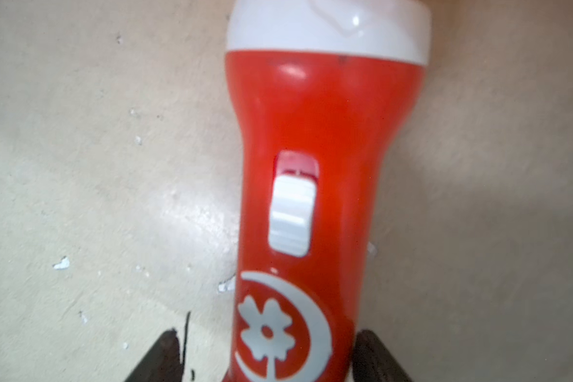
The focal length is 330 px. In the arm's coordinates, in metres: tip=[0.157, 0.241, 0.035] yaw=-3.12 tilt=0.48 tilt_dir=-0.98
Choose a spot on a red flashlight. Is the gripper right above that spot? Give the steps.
Red flashlight: pixel (326, 58)
Going straight down, the gripper lands at: (269, 355)
Gap right in the picture ≈ 0.018 m
Gap up in the picture ≈ 0.074 m
Picture right, in the arm's axes = (cos(yaw), sin(yaw)) = (cos(-3.12), sin(-3.12)) = (-1.000, -0.022)
Picture up, in the arm's axes = (-sin(yaw), cos(yaw)) = (0.022, -1.000)
Move = gap right × picture right + gap up × picture up = 0.018 × (-1.000, -0.022) + 0.074 × (0.022, -1.000) = (-0.016, -0.074) m
Goal = tip + move = (0.157, 0.241) + (-0.016, -0.074) = (0.141, 0.167) m
Length of the move = √((-0.016)² + (-0.074)²) = 0.076 m
Lined up (within 0.02 m)? 0.076 ≥ 0.02, so no
